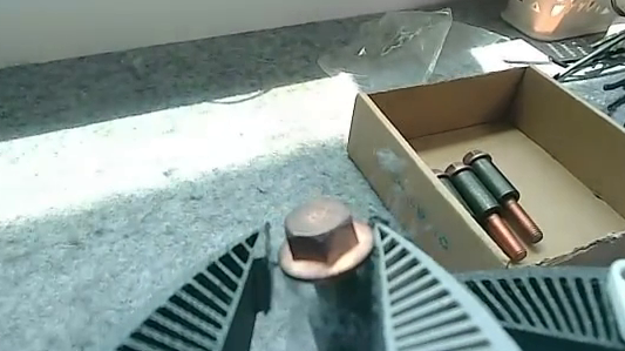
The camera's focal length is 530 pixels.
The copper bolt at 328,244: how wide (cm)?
1.8 cm.
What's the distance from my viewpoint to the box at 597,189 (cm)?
35.5 cm.
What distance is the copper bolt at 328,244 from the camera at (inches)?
4.2 in.
